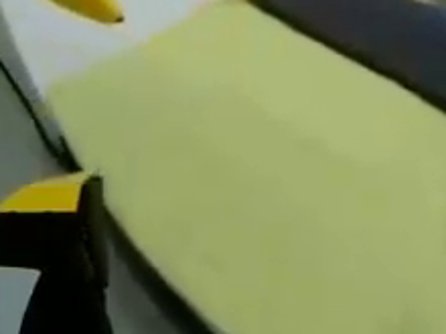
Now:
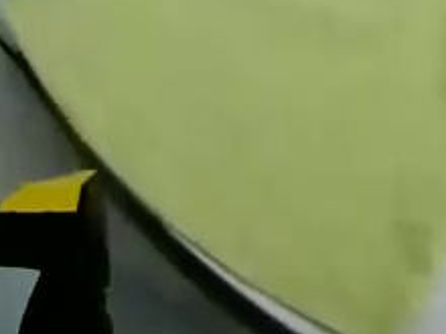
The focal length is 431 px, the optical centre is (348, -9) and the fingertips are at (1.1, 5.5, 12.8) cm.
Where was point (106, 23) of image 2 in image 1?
[154, 142]
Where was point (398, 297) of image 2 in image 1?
out of view
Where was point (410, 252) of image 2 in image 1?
out of view
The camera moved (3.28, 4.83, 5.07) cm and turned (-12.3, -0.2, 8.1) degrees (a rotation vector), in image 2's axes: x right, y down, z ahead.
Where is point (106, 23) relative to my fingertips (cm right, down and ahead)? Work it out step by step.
Same point in image 1: (154, 142)
Lens distortion: too large to triangulate
Depth ≈ 26.7 cm
Right of the camera ≈ -17.0 cm
Down from the camera ≈ 2.2 cm
Offset = (right, down, depth) − fingertips = (-17.0, 2.2, 26.7) − (1.1, 5.5, 12.8) = (-18.1, -3.3, 13.9) cm
Would the fingertips close on that exact spot? no
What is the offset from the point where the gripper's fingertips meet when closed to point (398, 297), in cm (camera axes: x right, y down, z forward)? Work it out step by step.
Same point in image 1: out of view, so can't triangulate
Depth ≈ 14.0 cm
Right of the camera ≈ 2.0 cm
Down from the camera ≈ 12.3 cm
Offset = (right, down, depth) − fingertips = (2.0, 12.3, 14.0) − (1.1, 5.5, 12.8) = (0.9, 6.8, 1.2) cm
Would the fingertips close on that exact spot? no
